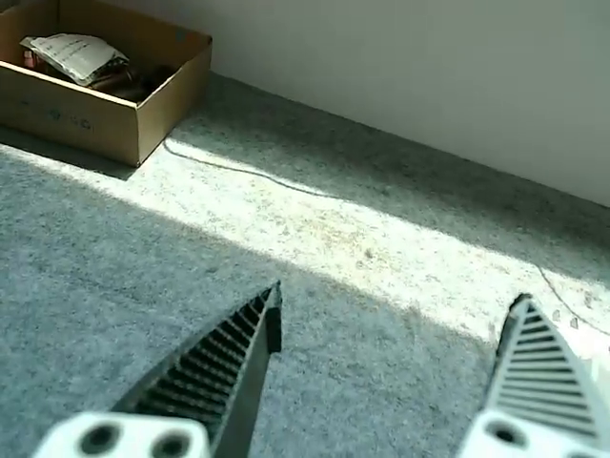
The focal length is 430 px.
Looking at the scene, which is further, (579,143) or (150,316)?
(579,143)

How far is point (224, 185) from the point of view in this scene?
1.081 ft

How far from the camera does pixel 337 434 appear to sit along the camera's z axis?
0.21m

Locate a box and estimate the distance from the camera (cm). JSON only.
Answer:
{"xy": [106, 114], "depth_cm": 29.5}

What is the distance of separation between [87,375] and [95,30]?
1.094 feet

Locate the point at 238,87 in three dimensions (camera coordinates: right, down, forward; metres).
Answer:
(-0.069, -0.147, 0.446)

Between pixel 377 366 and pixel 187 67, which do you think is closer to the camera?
pixel 377 366

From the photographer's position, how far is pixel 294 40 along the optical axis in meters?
0.42

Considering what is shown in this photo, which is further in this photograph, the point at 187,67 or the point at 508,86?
the point at 508,86

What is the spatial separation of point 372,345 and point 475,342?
7.2 centimetres

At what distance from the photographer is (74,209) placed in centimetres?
27.7

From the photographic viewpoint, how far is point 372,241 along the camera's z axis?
322 millimetres

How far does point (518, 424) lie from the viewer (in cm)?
7.3

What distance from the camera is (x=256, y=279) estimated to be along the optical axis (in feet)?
0.89

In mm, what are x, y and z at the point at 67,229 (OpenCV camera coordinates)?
(-146, 0, 264)

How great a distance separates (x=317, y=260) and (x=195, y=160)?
0.13 meters

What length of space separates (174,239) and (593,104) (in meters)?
0.39

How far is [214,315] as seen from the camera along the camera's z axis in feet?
0.80
